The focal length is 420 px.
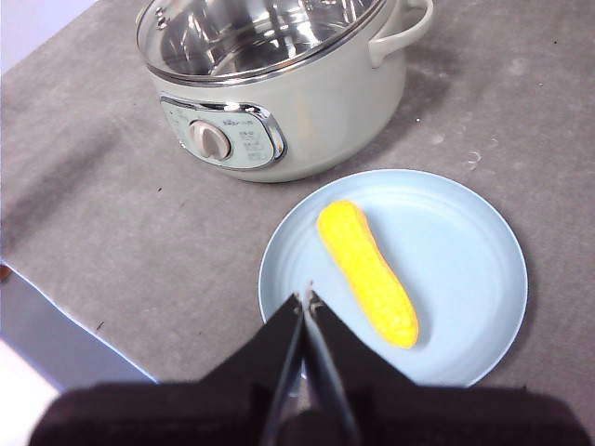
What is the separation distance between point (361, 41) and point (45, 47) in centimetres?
68.2

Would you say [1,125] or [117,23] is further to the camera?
[117,23]

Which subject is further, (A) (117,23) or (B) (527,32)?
(A) (117,23)

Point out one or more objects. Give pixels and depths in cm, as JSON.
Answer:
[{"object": "steamer", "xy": [306, 102], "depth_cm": 33.0}, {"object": "plate", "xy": [474, 251], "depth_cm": 33.7}, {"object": "corn", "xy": [366, 272], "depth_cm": 32.2}]

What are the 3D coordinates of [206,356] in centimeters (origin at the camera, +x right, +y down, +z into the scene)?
(-8.0, 11.0, 34.2)

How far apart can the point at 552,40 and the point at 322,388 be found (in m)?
0.505

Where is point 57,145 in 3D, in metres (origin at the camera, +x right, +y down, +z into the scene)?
(-0.331, -0.102, 0.563)

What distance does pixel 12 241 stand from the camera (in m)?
0.476

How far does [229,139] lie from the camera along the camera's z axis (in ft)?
1.136

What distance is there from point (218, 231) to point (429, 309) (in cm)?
21.2

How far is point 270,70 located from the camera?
0.307m

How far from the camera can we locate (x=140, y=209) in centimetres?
45.7

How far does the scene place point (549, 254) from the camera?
1.067 ft

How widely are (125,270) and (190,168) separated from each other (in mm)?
133

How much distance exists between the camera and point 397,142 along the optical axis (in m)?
0.425

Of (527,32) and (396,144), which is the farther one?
(527,32)

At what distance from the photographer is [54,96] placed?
2.099 ft

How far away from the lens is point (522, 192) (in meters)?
0.360
